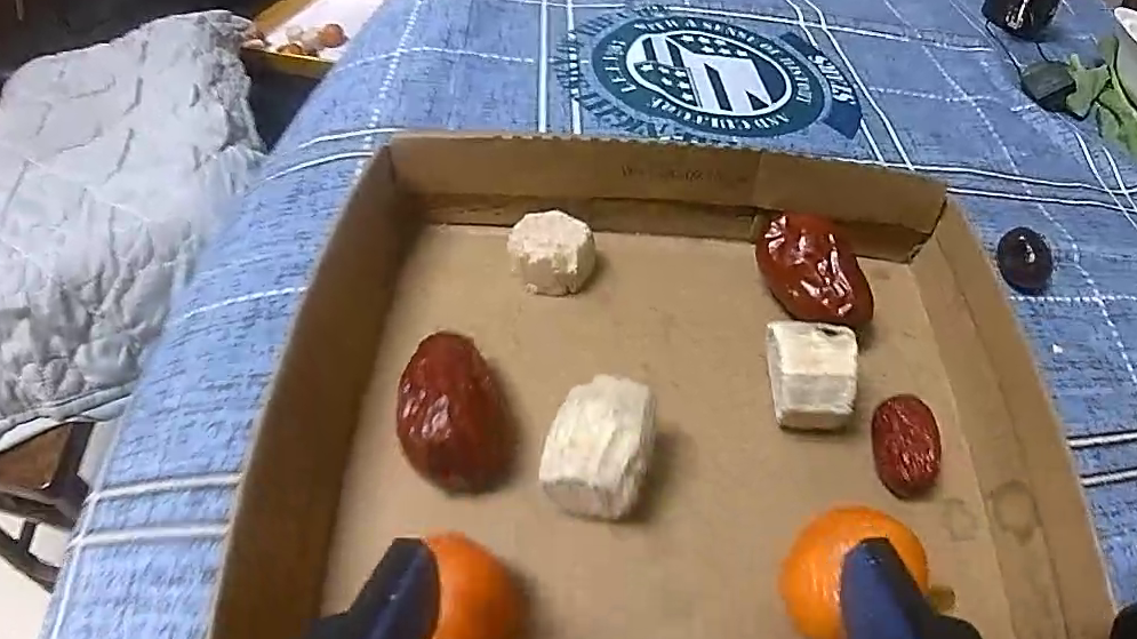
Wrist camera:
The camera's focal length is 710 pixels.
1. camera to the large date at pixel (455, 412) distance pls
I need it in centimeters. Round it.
Maybe 17 cm.
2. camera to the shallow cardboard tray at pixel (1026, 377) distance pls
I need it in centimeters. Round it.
Maybe 19 cm.
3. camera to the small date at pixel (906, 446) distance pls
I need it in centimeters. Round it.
Maybe 18 cm.
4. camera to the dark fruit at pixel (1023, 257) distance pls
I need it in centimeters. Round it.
Maybe 25 cm.
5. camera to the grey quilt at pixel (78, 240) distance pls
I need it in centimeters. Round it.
Maybe 43 cm.
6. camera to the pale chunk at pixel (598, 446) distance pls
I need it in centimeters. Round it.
Maybe 16 cm.
